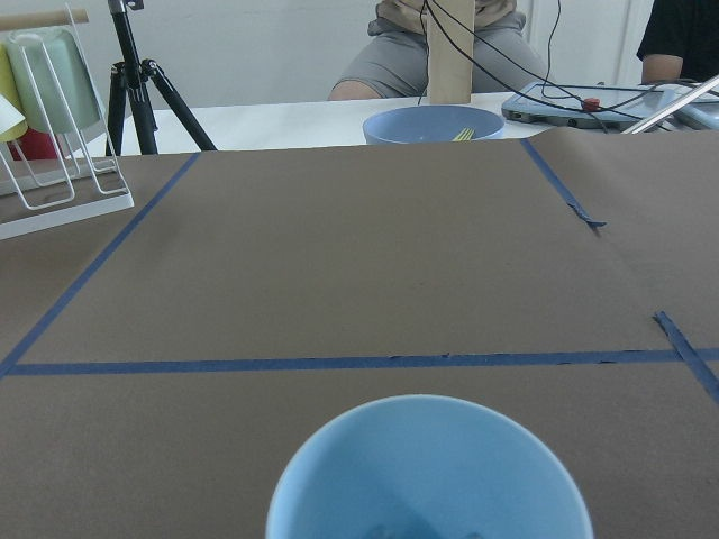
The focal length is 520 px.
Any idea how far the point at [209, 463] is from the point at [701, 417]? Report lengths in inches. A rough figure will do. 9 in
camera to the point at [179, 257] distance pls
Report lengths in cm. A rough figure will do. 43 cm
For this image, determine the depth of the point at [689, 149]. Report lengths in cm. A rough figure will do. 57 cm
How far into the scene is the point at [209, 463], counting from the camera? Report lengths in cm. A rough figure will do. 25 cm
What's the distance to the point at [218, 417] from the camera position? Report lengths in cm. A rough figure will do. 27 cm
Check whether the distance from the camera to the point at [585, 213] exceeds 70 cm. no
